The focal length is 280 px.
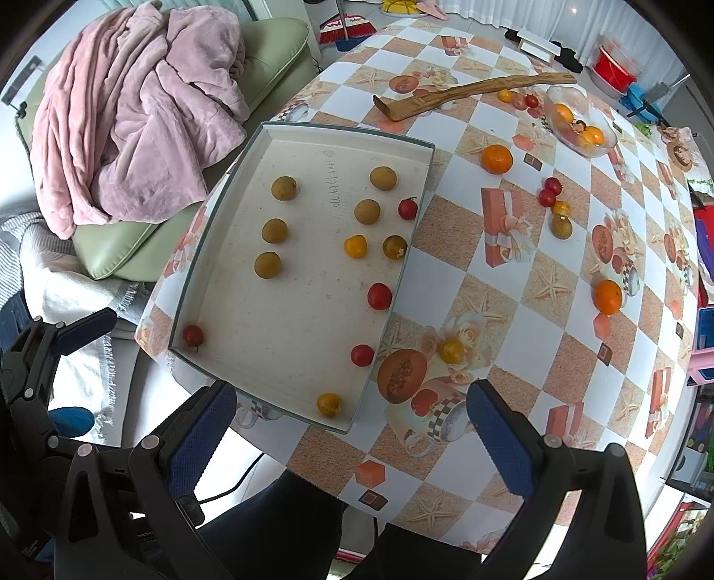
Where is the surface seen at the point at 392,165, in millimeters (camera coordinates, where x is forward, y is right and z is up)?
(275, 48, 155)

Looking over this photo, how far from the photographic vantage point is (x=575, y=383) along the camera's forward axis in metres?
0.211

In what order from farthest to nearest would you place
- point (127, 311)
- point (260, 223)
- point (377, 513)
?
point (127, 311)
point (260, 223)
point (377, 513)

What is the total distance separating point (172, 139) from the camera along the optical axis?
40.8 centimetres

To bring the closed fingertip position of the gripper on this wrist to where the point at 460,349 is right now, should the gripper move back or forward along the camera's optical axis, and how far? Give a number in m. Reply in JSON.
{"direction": "forward", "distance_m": 0.097}

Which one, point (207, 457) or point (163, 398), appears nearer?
point (207, 457)

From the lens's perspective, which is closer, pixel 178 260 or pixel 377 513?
pixel 377 513

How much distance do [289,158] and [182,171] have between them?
0.364 metres

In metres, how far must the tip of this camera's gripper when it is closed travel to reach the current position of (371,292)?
0.126

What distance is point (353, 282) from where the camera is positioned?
0.861 feet

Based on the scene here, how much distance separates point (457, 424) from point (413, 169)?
10.61 inches

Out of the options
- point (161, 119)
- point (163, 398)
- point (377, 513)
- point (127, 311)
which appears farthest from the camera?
point (163, 398)

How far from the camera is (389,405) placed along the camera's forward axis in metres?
0.244

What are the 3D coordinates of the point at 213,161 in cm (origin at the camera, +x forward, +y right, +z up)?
(52.5, -32.2, 33.9)

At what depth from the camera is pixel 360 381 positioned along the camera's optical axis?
24.9 centimetres

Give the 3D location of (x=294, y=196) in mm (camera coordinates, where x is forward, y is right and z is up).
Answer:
(285, -62, 120)

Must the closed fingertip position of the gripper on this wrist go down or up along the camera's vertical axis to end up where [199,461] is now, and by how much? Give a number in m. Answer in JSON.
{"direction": "down", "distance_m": 0.018}

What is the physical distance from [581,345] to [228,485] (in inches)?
43.29

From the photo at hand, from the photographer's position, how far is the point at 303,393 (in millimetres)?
255

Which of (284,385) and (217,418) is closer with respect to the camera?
(217,418)

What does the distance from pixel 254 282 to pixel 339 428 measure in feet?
0.558

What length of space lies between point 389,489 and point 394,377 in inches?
4.67

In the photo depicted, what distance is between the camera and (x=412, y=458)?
230mm

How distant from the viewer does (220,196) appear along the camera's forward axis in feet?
0.873

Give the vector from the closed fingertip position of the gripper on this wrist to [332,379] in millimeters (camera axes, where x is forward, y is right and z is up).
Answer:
(123, -18, -34)

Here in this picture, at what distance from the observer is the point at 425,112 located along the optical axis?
289mm

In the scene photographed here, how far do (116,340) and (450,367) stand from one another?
3.144ft
